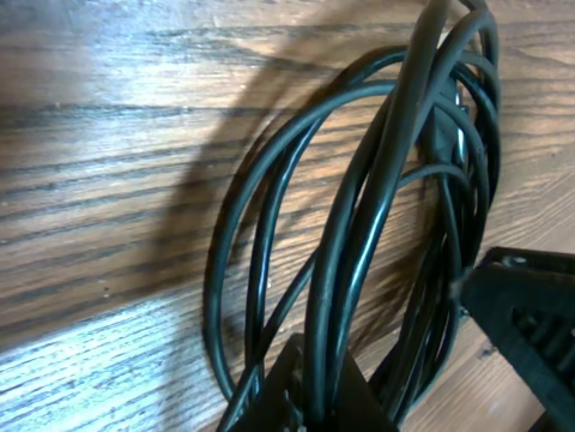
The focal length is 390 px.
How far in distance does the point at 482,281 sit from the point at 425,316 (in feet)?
0.160

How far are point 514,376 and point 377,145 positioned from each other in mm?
310

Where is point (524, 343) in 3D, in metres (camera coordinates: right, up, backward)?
(0.067, -0.036, -0.104)

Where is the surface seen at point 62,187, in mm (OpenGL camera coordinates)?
(-44, 6, -81)

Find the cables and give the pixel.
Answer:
(350, 205)

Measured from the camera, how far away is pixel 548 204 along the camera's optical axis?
230mm

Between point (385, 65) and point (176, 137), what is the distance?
67 mm

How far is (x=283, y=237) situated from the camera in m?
0.117

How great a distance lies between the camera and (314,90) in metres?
0.107

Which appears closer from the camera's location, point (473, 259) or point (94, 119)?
point (94, 119)

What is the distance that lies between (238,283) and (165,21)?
0.068 metres

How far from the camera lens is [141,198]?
0.090 m

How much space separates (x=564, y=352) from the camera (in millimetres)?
98

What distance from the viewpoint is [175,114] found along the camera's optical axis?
8.9cm

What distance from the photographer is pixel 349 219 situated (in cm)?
6.9

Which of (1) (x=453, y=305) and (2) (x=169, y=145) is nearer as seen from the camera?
(2) (x=169, y=145)

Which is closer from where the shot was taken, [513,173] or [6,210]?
[6,210]

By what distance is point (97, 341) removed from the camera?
0.095 metres
